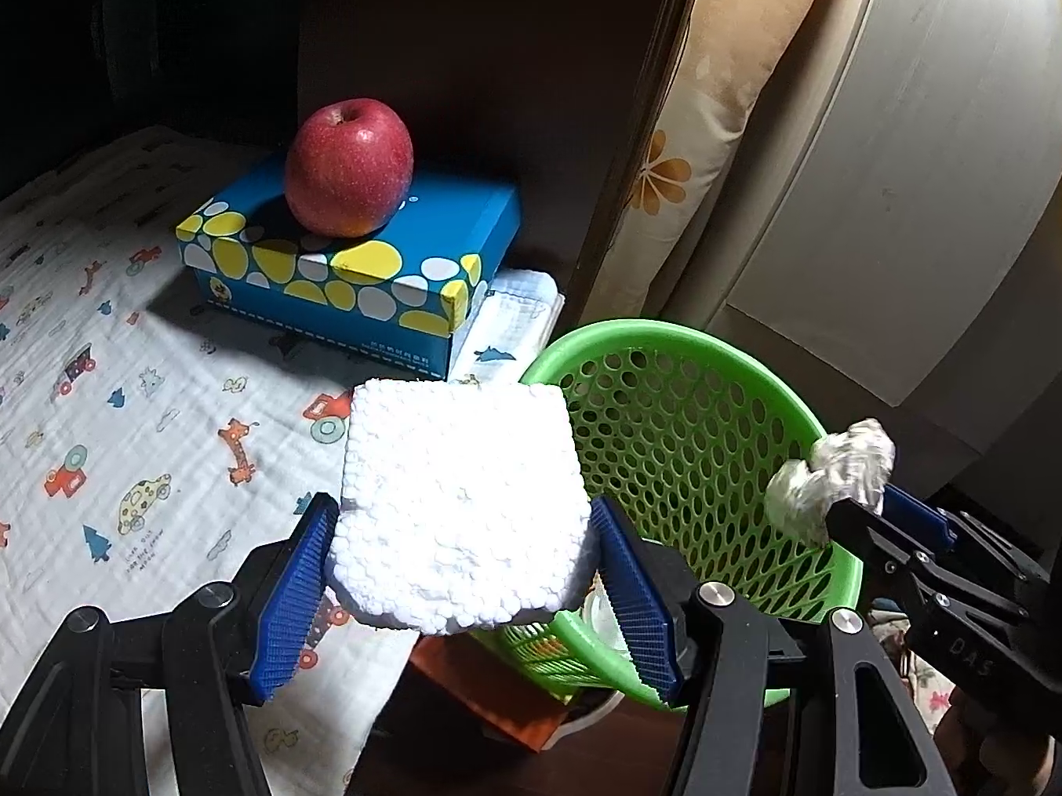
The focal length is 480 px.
**Check this for me: is the white foam block near [464, 502] narrower than 10 cm? (Y/N)**
Y

**As seen in the frame, should the blue tissue box near [399, 293] be carried up or down to reach the white foam block near [464, 502]?**
Down

**Would carrying the patterned cloth near [99, 438] to the white foam block near [464, 502] move it farther from the camera or closer to the camera?**
Closer

**camera frame: the location of the white foam block near [464, 502] relative to the red apple near [351, 158], as left/right, up/down, forward/back distances?**
6.3 cm to the right, 15.4 cm down, 14.3 cm back

**On the screen, to get to the blue tissue box near [399, 293], which vertical direction does the patterned cloth near [99, 438] need to take?**
Up

**Direction check: does moving the white foam block near [464, 502] to the patterned cloth near [99, 438] mean going left or right in the image?**
Left

**hey, quick one: if someone slid the blue tissue box near [399, 293] over to the white foam block near [464, 502], would it be getting closer to the camera or farther from it?**
Closer

